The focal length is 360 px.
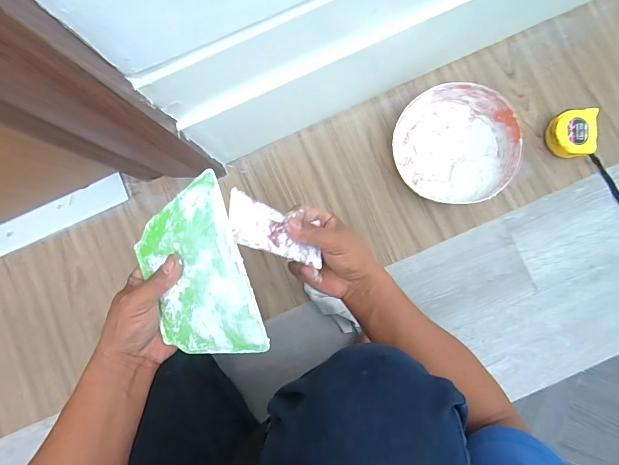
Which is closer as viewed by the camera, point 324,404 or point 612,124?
point 324,404

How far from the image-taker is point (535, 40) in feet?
2.127

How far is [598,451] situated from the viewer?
0.587 m

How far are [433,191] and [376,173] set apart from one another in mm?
108

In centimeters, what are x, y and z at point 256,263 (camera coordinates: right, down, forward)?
(-9.3, 5.6, 66.2)

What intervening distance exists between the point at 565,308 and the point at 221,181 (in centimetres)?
65.7

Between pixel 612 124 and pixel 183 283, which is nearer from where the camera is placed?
pixel 183 283

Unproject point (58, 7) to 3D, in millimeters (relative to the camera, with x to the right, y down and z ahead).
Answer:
(-198, -178, 302)

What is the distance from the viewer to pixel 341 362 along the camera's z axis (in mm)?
285

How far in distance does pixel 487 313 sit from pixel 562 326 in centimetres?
13.1

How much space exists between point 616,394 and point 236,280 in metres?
0.693

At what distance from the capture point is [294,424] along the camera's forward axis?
0.260m

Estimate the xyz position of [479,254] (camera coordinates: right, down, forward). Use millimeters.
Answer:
(305, 39, 623)

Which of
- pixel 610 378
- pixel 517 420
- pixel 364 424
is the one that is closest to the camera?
pixel 364 424

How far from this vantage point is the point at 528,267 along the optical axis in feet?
1.985

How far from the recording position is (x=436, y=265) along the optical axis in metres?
0.635

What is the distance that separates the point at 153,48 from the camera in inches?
15.00

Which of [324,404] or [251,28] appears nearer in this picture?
[324,404]

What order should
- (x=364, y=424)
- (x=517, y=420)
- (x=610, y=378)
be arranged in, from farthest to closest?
(x=610, y=378) > (x=517, y=420) > (x=364, y=424)

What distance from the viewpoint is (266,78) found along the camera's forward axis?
1.716 ft

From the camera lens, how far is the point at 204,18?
0.355m

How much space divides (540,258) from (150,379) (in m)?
0.624

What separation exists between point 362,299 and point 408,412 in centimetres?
18.0
